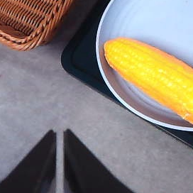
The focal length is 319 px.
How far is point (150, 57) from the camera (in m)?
0.311
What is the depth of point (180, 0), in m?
0.363
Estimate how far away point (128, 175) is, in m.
0.318
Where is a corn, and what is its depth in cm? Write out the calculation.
Location: (165, 79)
Opposite edges: (152, 99), (177, 59)
Size in the image = √((177 - 152)² + (99 - 59)²) = 47 px
True size ≈ 4.5 cm
Distance from the camera = focal length × true size / size in the image = 319 × 4.5 / 47 = 30.5 cm
